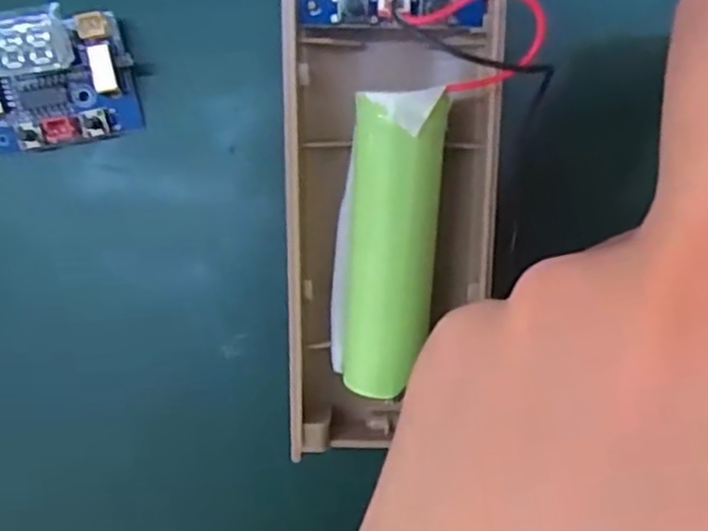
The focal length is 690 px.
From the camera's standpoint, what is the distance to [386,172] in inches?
4.32

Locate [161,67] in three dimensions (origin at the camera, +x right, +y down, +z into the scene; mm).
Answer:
(-38, -39, 136)

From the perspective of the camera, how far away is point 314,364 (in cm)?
12.2

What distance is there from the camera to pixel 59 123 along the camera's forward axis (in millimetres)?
128

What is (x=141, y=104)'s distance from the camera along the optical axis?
134 millimetres

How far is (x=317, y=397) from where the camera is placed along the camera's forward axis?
0.123m

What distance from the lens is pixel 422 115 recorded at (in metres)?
0.104

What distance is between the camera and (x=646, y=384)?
7.4 cm

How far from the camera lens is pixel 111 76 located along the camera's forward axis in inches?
4.97

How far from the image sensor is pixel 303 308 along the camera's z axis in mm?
118
